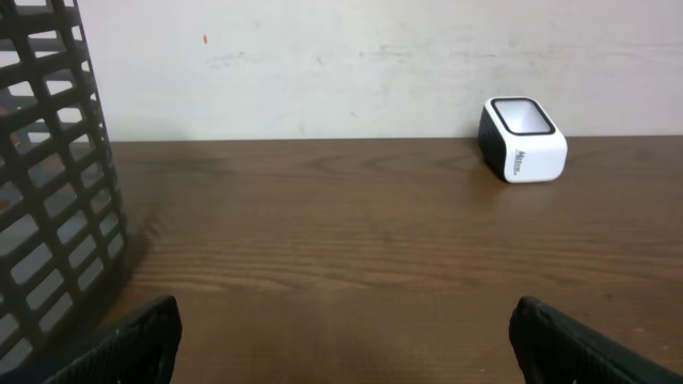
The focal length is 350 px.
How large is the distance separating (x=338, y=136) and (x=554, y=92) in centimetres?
37.4

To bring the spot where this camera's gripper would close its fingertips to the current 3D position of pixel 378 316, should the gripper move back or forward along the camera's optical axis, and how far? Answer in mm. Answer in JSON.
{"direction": "forward", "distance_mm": 199}

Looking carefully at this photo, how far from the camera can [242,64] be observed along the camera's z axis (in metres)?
0.55

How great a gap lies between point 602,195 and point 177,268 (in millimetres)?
525

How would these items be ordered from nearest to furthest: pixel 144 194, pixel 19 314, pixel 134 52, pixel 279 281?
pixel 19 314 → pixel 279 281 → pixel 144 194 → pixel 134 52

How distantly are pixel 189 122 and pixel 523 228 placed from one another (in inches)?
21.12

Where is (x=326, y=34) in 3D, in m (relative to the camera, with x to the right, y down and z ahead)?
(-0.027, -0.241, 0.527)

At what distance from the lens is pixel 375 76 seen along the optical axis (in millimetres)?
560

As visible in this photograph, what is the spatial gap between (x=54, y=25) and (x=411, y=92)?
0.47 meters

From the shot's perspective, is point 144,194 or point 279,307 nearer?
point 279,307

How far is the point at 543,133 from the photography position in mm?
462

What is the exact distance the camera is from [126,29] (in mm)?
519

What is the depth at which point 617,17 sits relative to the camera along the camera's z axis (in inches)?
20.67

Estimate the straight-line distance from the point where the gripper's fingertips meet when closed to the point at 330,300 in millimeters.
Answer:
223

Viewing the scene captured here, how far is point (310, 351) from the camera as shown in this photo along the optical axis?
10.55 inches

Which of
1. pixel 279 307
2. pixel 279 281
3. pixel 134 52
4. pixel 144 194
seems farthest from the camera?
pixel 134 52

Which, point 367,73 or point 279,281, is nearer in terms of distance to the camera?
point 279,281

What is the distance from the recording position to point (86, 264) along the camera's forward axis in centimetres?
28.8

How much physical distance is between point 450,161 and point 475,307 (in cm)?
28.4

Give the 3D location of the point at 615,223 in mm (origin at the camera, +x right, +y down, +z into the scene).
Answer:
(318, 36, 402)

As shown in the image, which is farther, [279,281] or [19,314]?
[279,281]

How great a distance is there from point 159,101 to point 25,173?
1.319 ft

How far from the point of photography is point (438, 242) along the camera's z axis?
375 mm

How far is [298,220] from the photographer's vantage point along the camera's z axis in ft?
1.35

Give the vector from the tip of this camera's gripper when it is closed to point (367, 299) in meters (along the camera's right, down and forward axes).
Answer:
(0.022, 0.062, 0.215)

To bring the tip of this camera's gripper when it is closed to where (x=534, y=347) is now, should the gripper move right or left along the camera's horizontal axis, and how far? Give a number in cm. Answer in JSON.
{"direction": "right", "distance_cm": 4.8}

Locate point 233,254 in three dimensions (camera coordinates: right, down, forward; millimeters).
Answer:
(-116, 65, 362)
